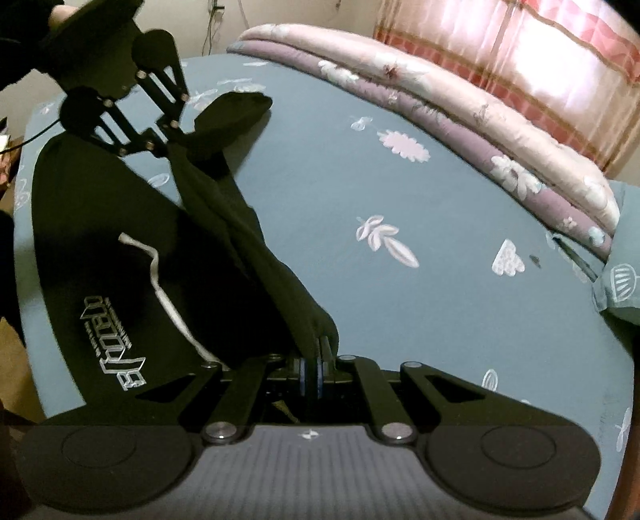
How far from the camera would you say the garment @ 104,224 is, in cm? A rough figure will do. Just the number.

37

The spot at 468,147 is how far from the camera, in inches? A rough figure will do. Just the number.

29

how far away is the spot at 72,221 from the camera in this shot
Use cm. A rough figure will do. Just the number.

36

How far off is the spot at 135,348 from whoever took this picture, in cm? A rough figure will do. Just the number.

28

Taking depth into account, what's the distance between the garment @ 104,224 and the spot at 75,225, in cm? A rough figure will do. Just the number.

6

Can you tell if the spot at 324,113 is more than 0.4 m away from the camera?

yes

